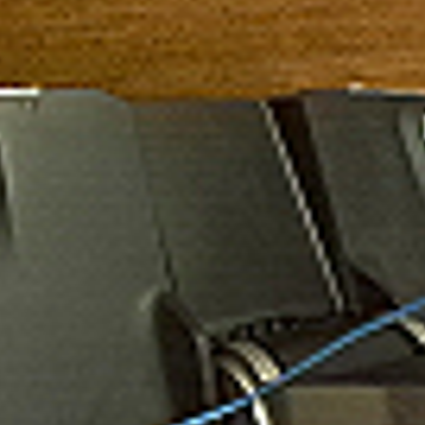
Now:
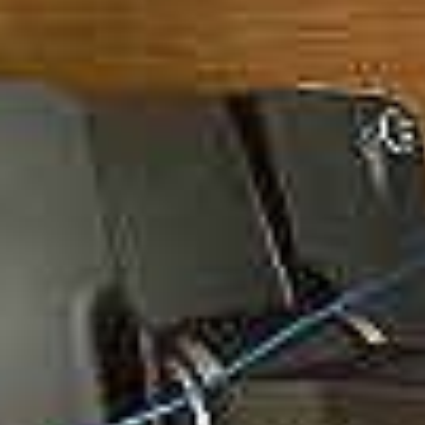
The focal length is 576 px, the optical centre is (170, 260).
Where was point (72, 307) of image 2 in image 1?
[132, 312]
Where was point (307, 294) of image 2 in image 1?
[353, 292]
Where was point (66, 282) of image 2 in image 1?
[123, 286]
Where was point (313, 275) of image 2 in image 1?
[361, 276]
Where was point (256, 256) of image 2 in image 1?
[302, 254]
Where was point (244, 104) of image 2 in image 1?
[288, 107]
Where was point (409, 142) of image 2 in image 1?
out of view
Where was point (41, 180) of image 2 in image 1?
[96, 187]
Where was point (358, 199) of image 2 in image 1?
[402, 199]
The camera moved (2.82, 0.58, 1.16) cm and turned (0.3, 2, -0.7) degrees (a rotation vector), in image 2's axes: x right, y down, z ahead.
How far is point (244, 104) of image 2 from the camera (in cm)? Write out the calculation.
Match in image 1: (288, 107)
Lens distortion: small
Corrected for the turn = (288, 107) rotated by (-0.3, -2, 0.7) degrees = (269, 113)
Disparity in x = 269 - 244 = 25 px
Pixels from centre = 269 - 170 = 99 px
Depth = (focal length * move right - pixels from centre * move ahead) / disparity = (576 * 2.82 - 99 * 1.16) / 25 = (1624.32 - 114.84) / 25 = 1509.48 / 25 = 60.4 cm
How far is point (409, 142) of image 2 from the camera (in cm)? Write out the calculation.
Match in image 1: out of view, so can't triangulate
Depth by eye: about 65.7 cm
